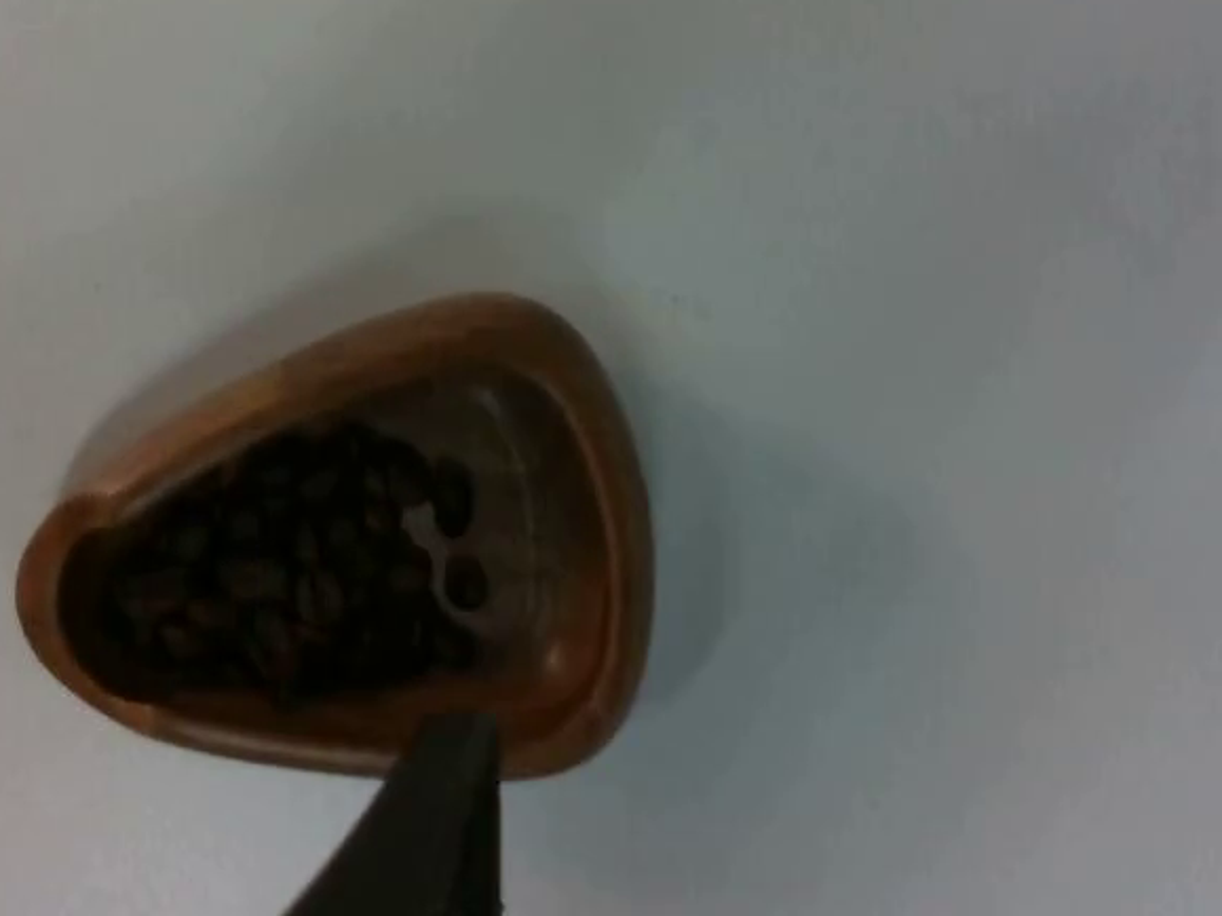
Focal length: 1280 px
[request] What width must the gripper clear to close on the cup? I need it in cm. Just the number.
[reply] 9.3
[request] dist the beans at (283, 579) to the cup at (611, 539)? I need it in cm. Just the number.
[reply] 5.2
